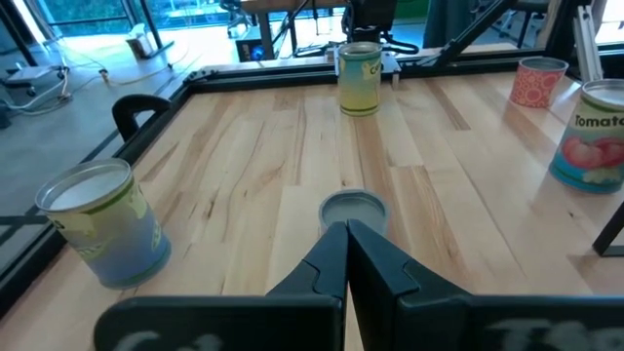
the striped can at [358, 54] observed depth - 48 centimetres
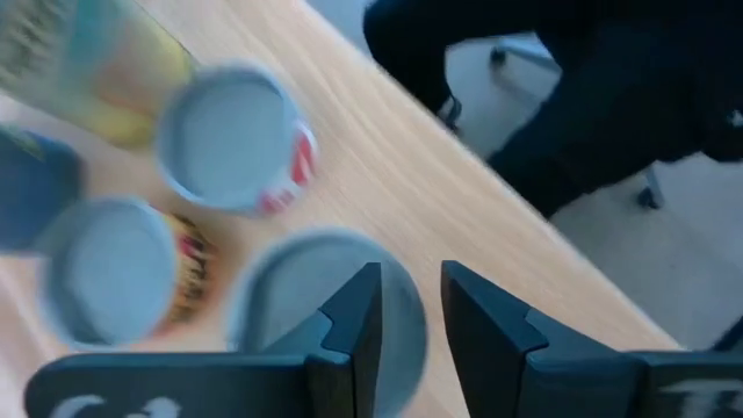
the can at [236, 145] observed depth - 17 centimetres
